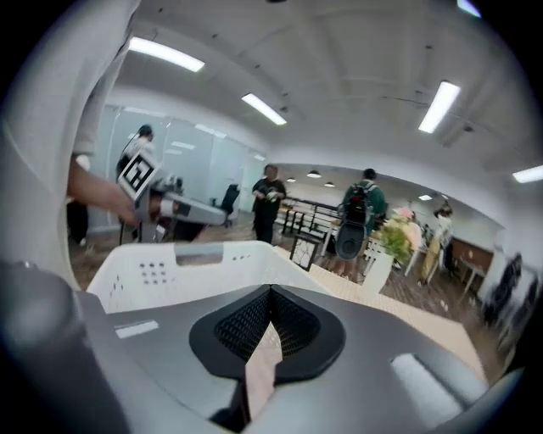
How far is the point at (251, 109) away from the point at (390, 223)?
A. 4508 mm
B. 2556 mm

A. 4508 mm

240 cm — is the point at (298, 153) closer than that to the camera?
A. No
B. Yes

A. No

